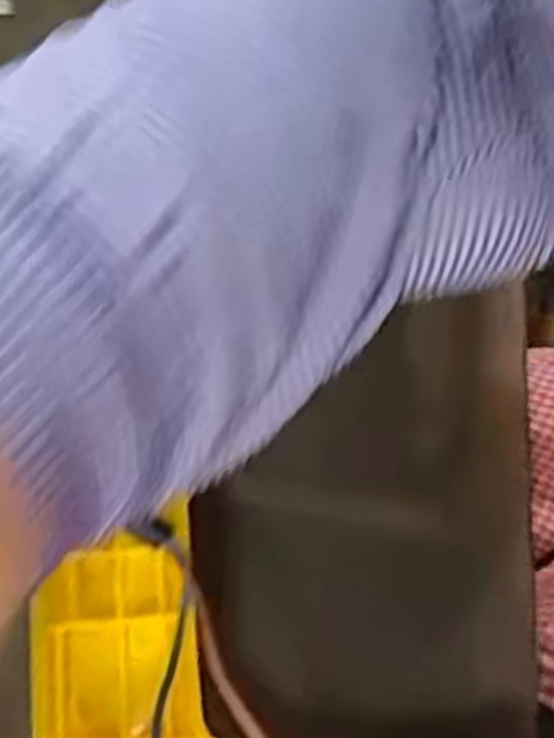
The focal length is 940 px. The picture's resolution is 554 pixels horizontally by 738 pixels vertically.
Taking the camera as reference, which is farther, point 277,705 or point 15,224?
point 277,705

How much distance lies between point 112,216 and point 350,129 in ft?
0.161

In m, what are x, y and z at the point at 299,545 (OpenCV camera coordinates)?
(0.006, 0.048, 0.273)

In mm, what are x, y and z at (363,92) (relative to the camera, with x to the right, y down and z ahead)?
(16, -50, 165)

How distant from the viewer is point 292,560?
0.891ft

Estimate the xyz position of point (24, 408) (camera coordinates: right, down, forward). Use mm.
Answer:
(-36, 6, 135)

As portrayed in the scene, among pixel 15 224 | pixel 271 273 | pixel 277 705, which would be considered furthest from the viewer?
pixel 277 705

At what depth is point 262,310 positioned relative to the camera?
164mm

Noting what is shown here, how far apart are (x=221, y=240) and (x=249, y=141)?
0.058 feet

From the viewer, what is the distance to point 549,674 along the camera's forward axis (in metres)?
0.326

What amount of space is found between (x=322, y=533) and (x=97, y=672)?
0.073 m

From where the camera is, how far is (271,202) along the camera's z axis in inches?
6.29

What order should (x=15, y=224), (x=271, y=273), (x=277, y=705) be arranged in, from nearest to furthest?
1. (x=15, y=224)
2. (x=271, y=273)
3. (x=277, y=705)

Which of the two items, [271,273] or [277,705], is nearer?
[271,273]

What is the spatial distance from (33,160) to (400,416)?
0.601ft

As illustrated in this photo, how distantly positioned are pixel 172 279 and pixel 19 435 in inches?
1.32

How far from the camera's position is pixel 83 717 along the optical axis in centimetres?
23.1

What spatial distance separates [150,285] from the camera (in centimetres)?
14.5

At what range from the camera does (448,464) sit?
0.282 meters

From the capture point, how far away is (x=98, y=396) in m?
0.143

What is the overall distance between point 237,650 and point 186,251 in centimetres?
14.6

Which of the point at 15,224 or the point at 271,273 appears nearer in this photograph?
the point at 15,224

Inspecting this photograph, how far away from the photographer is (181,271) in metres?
0.148
